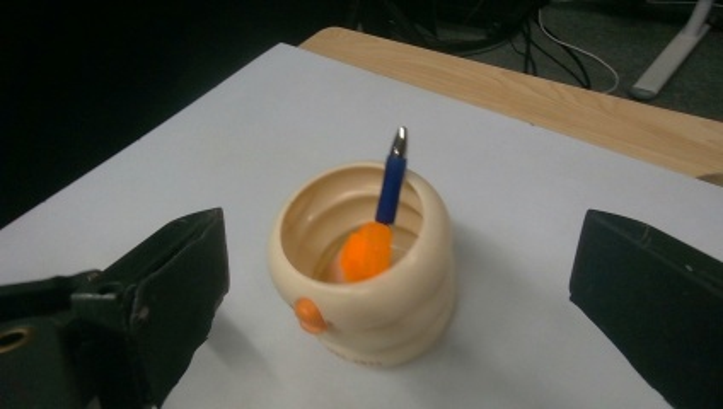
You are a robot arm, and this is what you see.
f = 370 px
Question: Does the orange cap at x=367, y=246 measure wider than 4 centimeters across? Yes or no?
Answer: no

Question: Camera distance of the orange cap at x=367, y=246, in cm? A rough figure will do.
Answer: 18 centimeters

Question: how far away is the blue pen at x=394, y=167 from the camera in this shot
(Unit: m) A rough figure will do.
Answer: 0.20 meters

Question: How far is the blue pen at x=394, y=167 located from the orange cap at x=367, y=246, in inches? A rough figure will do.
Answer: 2 inches

